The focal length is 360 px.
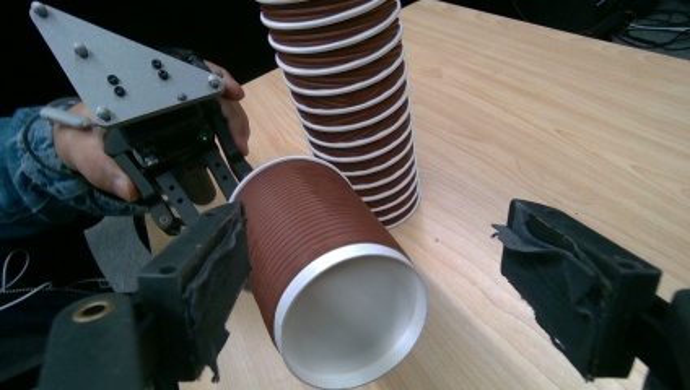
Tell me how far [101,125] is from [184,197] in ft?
0.19

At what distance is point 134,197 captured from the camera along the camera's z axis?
0.21 meters

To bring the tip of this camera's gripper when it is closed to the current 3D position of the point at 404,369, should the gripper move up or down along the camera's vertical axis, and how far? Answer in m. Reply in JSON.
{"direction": "down", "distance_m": 0.111}

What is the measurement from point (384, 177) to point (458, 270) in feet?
0.31

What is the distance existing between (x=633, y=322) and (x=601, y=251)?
1.4 centimetres

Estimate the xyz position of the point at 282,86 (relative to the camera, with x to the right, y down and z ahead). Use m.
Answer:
(-0.099, -0.172, 0.564)

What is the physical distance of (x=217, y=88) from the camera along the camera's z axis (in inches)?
7.50

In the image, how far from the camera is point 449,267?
0.932 ft

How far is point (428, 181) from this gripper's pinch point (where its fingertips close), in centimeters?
25.2

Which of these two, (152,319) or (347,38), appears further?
(347,38)

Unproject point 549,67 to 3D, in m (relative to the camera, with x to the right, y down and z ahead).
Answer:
(0.255, -0.159, 0.437)

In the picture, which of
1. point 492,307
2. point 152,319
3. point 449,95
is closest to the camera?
point 152,319

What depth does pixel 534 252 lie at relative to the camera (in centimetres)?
8.1

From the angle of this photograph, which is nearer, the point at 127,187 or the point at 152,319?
the point at 152,319

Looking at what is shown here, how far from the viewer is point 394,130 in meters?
0.26

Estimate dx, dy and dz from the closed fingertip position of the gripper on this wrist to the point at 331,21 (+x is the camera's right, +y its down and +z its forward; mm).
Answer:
(-16, -100, 79)

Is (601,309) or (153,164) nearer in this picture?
(601,309)

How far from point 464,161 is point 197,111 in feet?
0.84

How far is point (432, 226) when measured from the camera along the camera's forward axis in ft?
1.03

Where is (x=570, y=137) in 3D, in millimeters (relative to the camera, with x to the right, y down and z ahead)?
(225, -57, 349)

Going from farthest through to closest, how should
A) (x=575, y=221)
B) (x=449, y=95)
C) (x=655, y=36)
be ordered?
1. (x=655, y=36)
2. (x=449, y=95)
3. (x=575, y=221)

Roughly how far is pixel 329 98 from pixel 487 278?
7.04 inches

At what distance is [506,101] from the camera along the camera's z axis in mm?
410

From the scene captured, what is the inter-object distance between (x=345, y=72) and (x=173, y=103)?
0.325ft

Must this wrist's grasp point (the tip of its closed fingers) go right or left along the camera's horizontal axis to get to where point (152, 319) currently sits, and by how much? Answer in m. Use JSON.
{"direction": "left", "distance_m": 0.042}

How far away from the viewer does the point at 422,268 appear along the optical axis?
0.29 metres

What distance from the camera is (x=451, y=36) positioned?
0.55m
